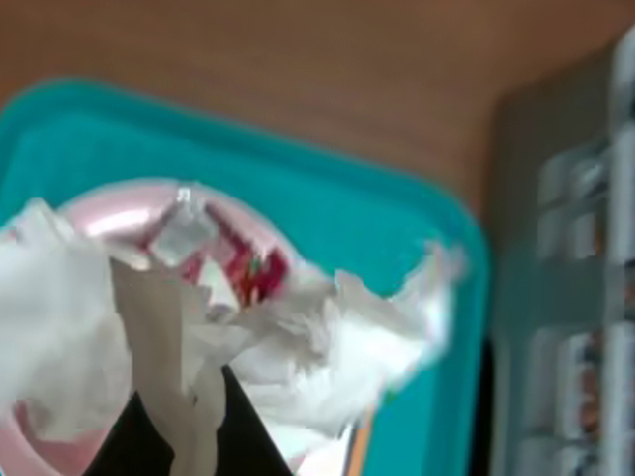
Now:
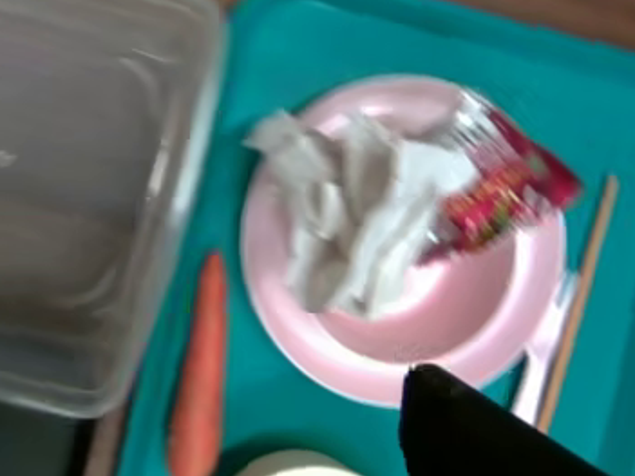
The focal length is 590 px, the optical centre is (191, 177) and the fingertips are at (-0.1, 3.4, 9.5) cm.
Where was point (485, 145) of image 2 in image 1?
[208, 242]
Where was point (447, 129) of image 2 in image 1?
[165, 226]
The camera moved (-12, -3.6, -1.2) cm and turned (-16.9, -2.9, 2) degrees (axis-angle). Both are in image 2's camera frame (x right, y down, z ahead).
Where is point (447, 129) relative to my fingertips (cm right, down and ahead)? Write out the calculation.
Same point in image 1: (165, 226)
Lens distortion: small
With the camera's turn undone = (165, 226) rotated by (16.9, 2.9, -2) degrees = (194, 50)
Shift in x = 194 - 447 = -253 px
Pixels from centre = 194 - 191 = 3 px
Depth = (focal length * move right - pixels from centre * move ahead) / shift = (590 * (-12) - 3 * (-1.2)) / (-253) = (-7080 - (-3.6)) / (-253) = -7076.4 / (-253) = 28.0 cm
Right of the camera = (x - centre x) * depth / focal length = (447 - 191) * 28.0 / 590 = 12.1 cm
Down from the camera = (y - centre y) * depth / focal length = (129 - 177) * 28.0 / 590 = -2.3 cm
Offset = (right, down, depth) - fingertips = (12.1, -2.3, 28.0) - (-0.1, 3.4, 9.5) = (12.2, -5.7, 18.5) cm
If I closed now, would that point be between the fingertips? no
